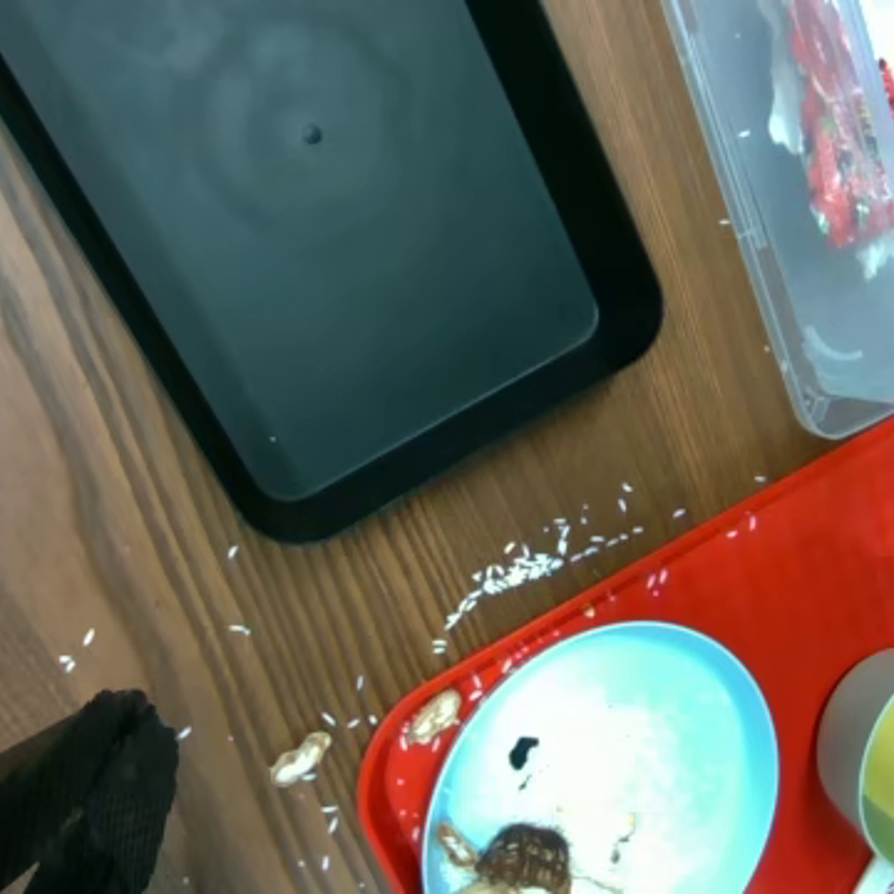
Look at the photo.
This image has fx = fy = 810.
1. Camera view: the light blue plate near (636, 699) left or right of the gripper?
right
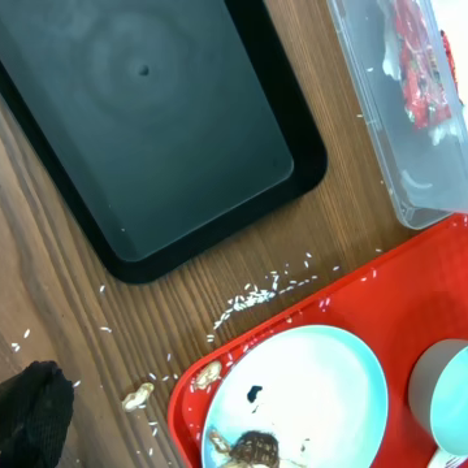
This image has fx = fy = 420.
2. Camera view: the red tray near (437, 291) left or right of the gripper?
right
